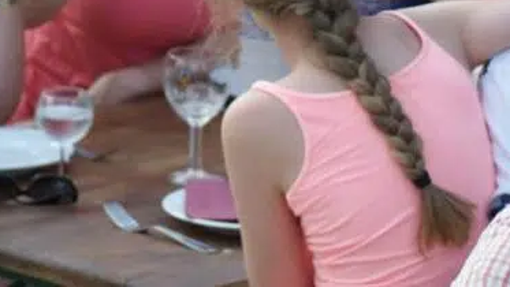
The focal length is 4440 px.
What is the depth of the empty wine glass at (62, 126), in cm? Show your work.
Edges: (64, 88), (64, 171)
Actual size ≈ 13.7 cm
Apparent size = 171 − 88 = 83 px
Distance from the camera = focal length × actual size / apparent size = 4440 × 13.7 / 83 = 732.9 cm
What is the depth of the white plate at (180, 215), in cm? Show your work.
Edges: (168, 192), (237, 234)
Actual size ≈ 12.7 cm
Apparent size = √((237 − 168)² + (234 − 192)²) = 81 px
Distance from the camera = focal length × actual size / apparent size = 4440 × 12.7 / 81 = 696.1 cm
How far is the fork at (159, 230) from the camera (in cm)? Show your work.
Edges: (104, 202), (216, 252)
Actual size ≈ 19.2 cm
Apparent size = √((216 − 104)² + (252 − 202)²) = 123 px
Distance from the camera = focal length × actual size / apparent size = 4440 × 19.2 / 123 = 693.1 cm
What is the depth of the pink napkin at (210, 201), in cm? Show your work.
Edges: (184, 198), (233, 198)
Actual size ≈ 7.6 cm
Apparent size = 233 − 184 = 49 px
Distance from the camera = focal length × actual size / apparent size = 4440 × 7.6 / 49 = 688.7 cm
